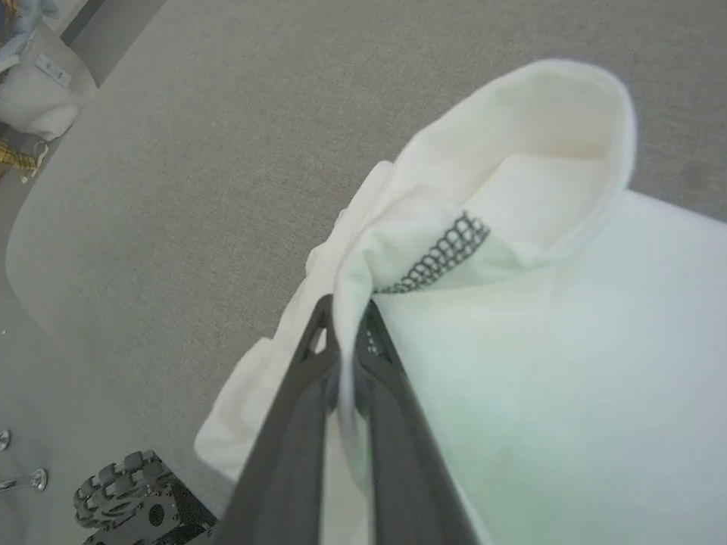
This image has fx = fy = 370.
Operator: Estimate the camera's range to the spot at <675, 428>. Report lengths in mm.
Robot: Its depth is about 143 millimeters.
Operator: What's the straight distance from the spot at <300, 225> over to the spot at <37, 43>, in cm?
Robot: Approximately 142.3 centimeters.
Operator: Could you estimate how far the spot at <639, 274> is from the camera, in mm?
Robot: I'd say 159 millimeters.
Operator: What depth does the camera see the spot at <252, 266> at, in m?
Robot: 0.239 meters.
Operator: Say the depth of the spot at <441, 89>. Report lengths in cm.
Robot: The camera is 23.8 centimeters from the spot at <441, 89>.
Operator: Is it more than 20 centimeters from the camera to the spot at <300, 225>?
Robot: Yep
